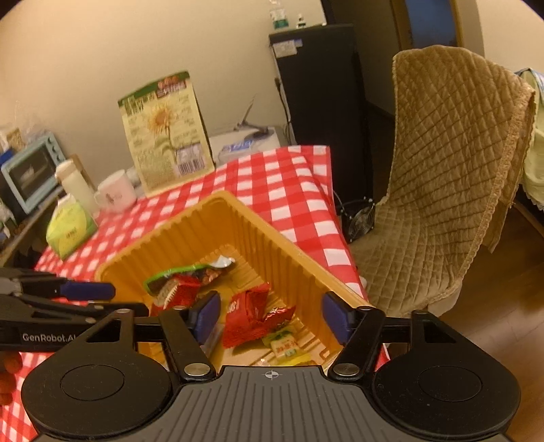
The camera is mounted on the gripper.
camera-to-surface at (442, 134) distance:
18.8 in
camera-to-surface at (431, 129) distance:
20.1 in
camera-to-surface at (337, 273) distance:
10.6 in
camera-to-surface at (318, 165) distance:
19.7 in
